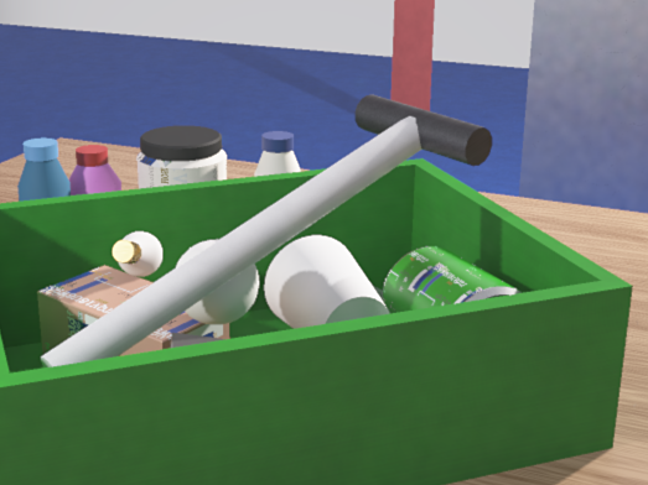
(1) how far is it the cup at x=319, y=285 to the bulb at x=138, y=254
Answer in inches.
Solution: 5.2 inches
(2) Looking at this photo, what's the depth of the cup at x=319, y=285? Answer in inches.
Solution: 29.7 inches
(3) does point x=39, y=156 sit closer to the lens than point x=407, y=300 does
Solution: no
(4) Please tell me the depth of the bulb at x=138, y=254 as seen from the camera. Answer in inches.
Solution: 30.0 inches
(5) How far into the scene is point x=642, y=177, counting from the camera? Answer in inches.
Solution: 83.4 inches
